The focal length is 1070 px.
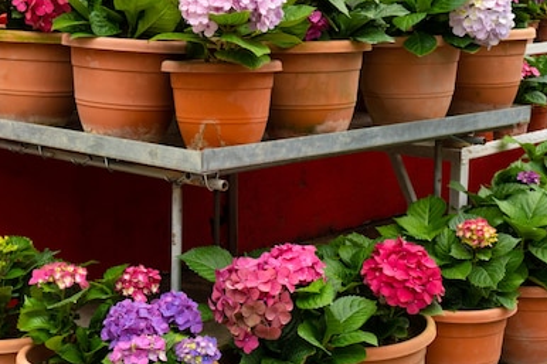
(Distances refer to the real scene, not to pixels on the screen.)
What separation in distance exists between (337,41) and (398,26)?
30cm

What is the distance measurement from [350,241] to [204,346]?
0.98 m

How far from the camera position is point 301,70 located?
3338 millimetres

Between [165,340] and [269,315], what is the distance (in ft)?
1.01

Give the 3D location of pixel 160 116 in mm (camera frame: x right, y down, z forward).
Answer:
(-342, -198, 3245)

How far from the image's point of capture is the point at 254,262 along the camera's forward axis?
9.81ft

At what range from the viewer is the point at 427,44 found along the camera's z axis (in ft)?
12.0

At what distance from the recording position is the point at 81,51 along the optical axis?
3235 mm

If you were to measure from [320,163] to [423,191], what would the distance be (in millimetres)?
988

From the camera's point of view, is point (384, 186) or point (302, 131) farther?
point (384, 186)

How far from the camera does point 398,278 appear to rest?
10.5 ft

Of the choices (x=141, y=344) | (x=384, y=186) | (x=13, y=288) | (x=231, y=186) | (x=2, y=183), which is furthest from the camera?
(x=384, y=186)

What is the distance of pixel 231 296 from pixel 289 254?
219 millimetres

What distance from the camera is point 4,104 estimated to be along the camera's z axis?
356 centimetres

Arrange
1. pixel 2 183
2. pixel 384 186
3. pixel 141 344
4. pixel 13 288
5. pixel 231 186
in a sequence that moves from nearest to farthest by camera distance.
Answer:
pixel 141 344
pixel 13 288
pixel 2 183
pixel 231 186
pixel 384 186

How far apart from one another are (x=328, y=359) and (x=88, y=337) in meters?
0.69

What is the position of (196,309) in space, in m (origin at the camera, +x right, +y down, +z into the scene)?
(-0.22, 0.36, 2.98)

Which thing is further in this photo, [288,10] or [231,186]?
[231,186]

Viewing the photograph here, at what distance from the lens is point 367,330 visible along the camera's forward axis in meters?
3.33

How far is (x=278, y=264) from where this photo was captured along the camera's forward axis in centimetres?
298

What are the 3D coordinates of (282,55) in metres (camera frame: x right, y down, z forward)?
(0.03, -0.39, 3.31)

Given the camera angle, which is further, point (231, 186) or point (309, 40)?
point (231, 186)

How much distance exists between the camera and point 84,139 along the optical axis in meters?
3.25
